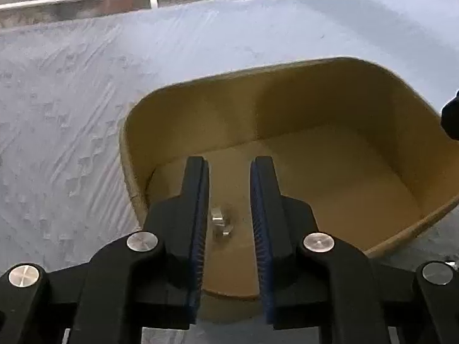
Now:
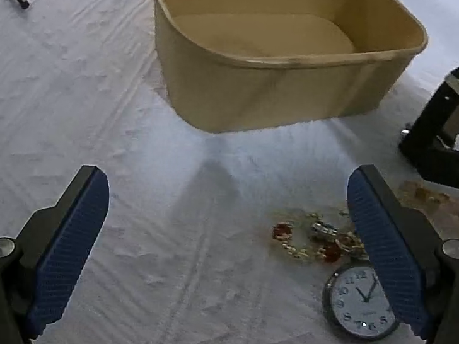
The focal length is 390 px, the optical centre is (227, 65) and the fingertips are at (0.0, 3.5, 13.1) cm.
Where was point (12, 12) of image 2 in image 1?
out of view
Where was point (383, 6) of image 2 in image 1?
[414, 115]
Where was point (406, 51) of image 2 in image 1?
[449, 201]
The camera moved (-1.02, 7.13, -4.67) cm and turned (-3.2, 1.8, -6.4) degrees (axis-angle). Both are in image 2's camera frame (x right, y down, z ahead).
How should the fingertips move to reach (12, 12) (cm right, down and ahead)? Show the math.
Match in image 1: out of view, so can't triangulate
Depth by eye ≈ 23.6 cm
Right of the camera ≈ -14.7 cm
Down from the camera ≈ -3.7 cm
From the fingertips = (right, down, depth) - fingertips = (-14.7, -3.7, 23.6) - (0.0, 3.5, 13.1) = (-14.7, -7.2, 10.5) cm
Between the fingers? no
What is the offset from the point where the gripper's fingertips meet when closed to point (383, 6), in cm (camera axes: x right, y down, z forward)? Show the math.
Match in image 1: (414, 115)
Lens distortion: too large to triangulate
Depth by eye ≈ 25.7 cm
Right of the camera ≈ 11.0 cm
Down from the camera ≈ -4.2 cm
From the fingertips = (right, down, depth) - fingertips = (11.0, -4.2, 25.7) - (0.0, 3.5, 13.1) = (11.0, -7.7, 12.6) cm
Between the fingers? no
